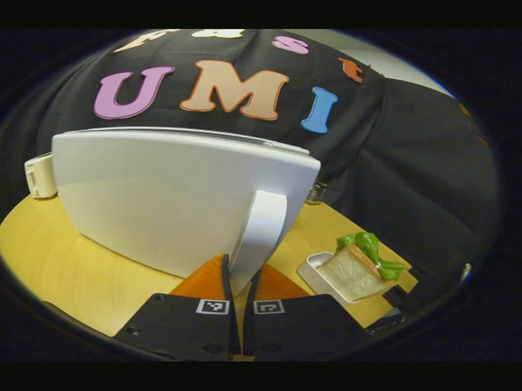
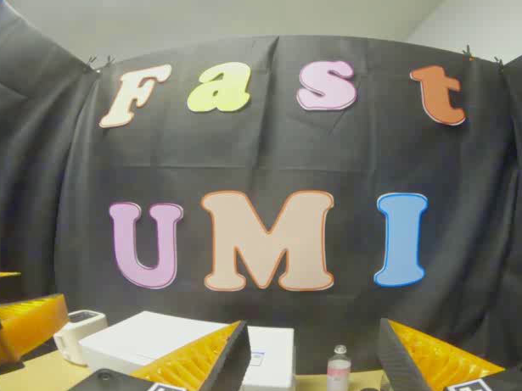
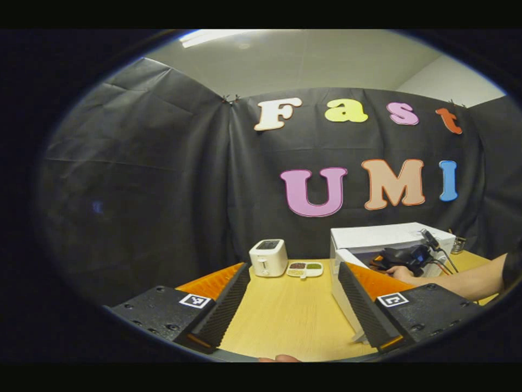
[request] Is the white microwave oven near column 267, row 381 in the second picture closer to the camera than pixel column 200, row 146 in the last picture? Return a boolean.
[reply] True
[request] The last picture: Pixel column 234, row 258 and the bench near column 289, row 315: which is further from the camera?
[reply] Pixel column 234, row 258
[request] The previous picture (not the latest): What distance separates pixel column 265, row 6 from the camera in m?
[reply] 1.526 m
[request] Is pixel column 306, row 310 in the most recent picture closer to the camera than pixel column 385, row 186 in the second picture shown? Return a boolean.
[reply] True
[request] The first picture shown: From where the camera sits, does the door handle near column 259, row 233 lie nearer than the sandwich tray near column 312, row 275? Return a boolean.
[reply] True
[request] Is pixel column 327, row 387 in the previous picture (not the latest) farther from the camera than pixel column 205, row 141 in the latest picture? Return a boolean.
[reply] False
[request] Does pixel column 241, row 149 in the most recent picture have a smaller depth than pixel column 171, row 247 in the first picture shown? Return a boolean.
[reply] False
